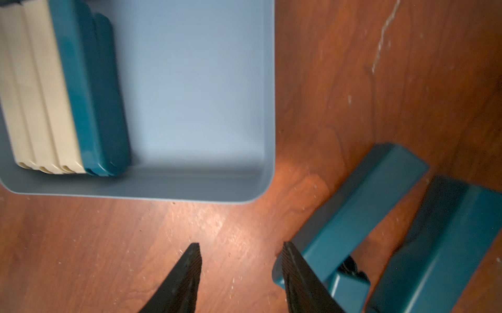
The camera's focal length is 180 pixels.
Question: How far should you strafe to line up with the storage box at <195, 89>? Answer in inches. Return JSON. Positive means right.
Answer: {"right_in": -1.9}

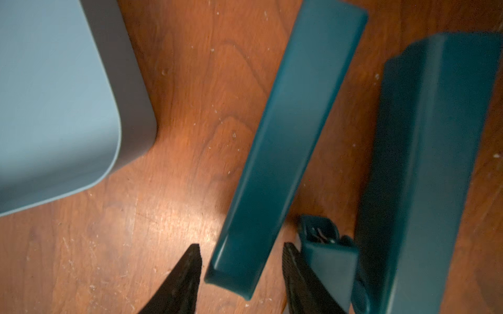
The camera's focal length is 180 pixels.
Question: How far should you strafe to line up with the teal plastic bar at <286, 136>? Answer in inches. Return JSON. Count right as positive.
Answer: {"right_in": 0.7}

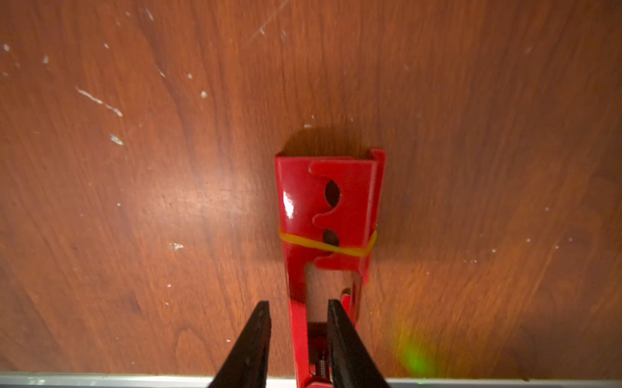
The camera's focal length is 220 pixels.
Question: How far should you strafe to line up with the red pruning pliers at <328, 201>? Answer in inches. Return JSON. Positive means right.
Answer: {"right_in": 0.4}

